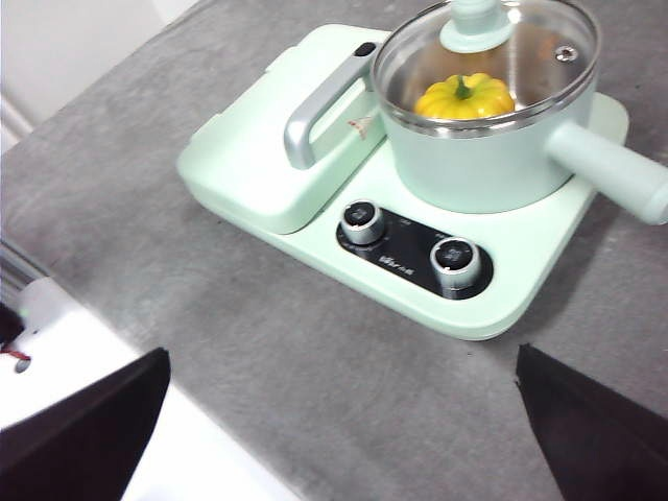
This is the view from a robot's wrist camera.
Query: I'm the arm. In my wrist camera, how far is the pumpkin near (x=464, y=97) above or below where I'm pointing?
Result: 4.9 cm up
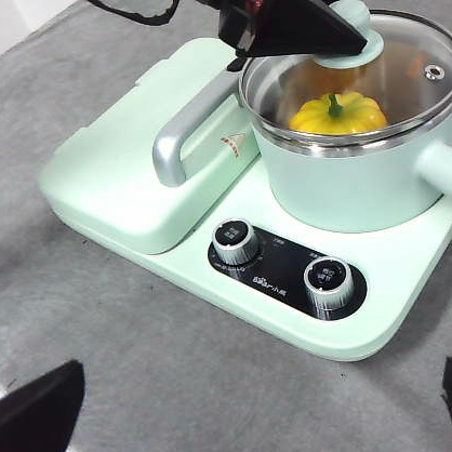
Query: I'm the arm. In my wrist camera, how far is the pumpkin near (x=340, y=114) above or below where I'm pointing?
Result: 3.9 cm up
